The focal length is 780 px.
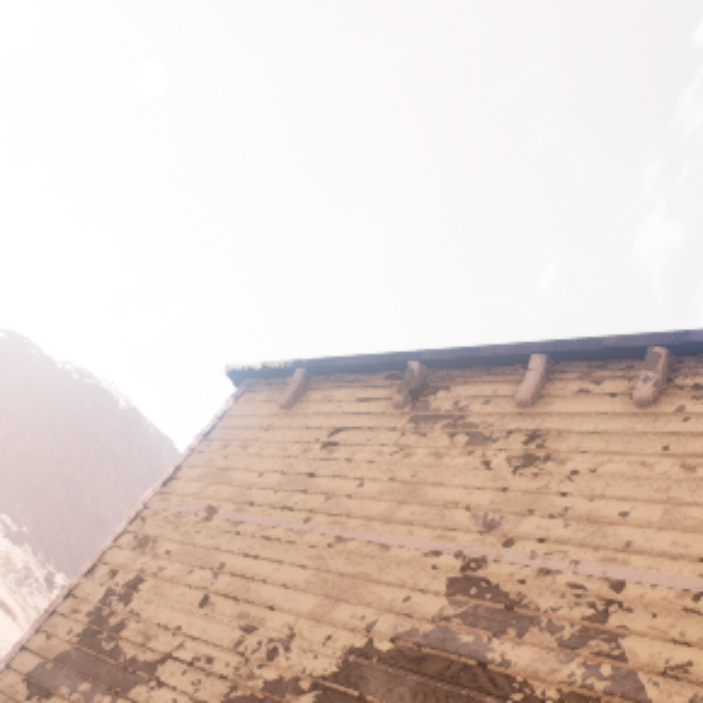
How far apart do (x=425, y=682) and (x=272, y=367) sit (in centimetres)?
519

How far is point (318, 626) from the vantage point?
5.87 m

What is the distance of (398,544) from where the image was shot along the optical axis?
6.11 metres

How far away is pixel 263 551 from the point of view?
7.00 meters

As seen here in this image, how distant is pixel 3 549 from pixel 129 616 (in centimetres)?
2864

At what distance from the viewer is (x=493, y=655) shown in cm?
481

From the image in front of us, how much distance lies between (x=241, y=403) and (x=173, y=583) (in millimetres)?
2850

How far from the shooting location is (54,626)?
310 inches

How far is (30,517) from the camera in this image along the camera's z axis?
37933mm

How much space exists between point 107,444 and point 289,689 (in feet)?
158

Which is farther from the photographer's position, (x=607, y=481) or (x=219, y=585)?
(x=219, y=585)

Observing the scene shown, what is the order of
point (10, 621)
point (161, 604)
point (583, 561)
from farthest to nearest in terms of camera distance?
point (10, 621)
point (161, 604)
point (583, 561)

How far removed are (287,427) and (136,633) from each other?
264 cm

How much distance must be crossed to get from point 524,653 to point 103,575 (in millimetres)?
5090

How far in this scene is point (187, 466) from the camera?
9147mm

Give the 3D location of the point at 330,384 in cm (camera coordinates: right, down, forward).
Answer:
(-22, 42, 888)

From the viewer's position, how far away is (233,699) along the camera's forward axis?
18.8 feet

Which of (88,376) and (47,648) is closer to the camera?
(47,648)

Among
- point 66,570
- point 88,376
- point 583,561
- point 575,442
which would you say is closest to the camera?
point 583,561

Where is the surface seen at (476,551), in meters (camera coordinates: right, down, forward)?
(0.93, 1.50, 5.59)

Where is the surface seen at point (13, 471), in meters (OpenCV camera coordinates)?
(-16.99, 6.28, 39.86)

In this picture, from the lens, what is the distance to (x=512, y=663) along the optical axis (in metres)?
4.69
